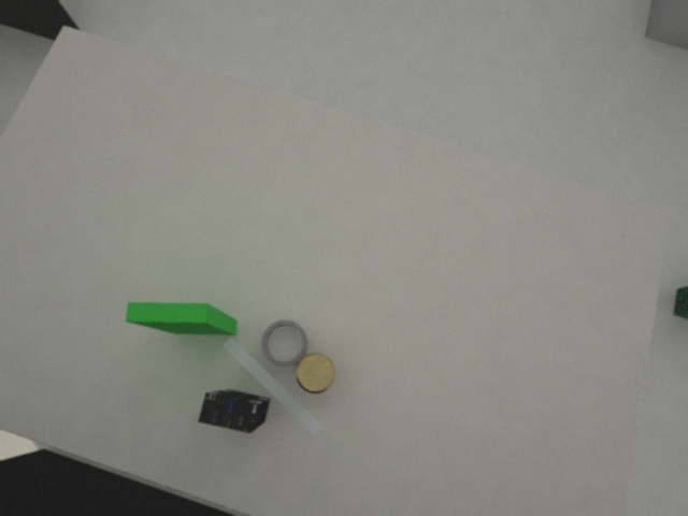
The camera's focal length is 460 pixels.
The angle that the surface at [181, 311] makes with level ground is 0 degrees.
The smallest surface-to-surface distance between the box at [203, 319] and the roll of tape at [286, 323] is 0.058 meters.
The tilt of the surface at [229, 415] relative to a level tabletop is 0 degrees.
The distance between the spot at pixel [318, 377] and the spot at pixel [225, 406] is 0.176 meters.
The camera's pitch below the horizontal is 76 degrees.
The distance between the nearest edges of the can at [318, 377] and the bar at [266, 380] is 0.032 meters.
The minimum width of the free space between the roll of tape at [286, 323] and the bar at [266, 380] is 0.020 meters.
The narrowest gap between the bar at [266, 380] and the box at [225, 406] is 0.008 meters.
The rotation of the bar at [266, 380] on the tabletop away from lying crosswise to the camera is 42 degrees.
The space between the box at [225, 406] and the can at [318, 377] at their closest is 0.070 meters.
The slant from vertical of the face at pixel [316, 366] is 90 degrees.
